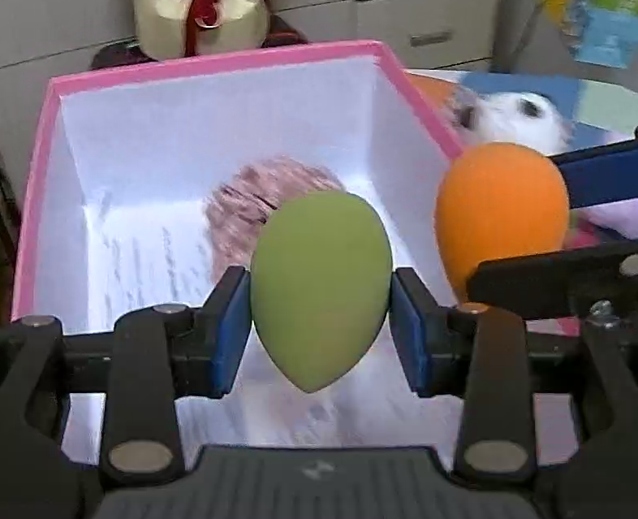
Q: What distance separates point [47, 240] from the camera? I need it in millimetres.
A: It's about 262 millimetres away.
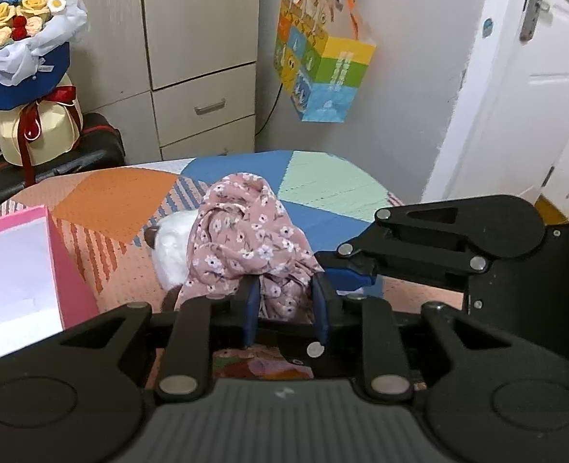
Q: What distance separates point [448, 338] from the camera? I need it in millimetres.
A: It's about 75 millimetres away.
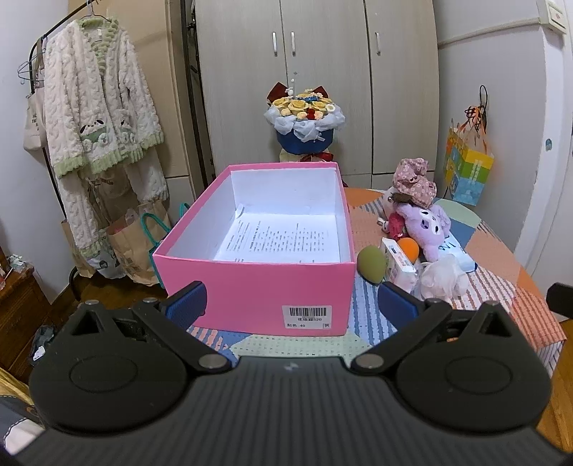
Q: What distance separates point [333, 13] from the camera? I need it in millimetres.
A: It's about 826 millimetres away.
